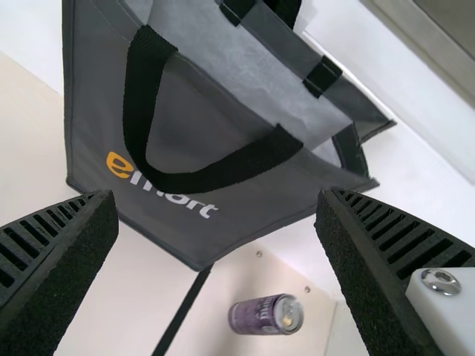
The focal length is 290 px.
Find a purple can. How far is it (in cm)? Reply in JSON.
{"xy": [272, 314], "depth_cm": 42.9}
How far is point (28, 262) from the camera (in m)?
0.072
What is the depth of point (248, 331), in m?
0.498
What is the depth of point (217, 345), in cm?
51.2
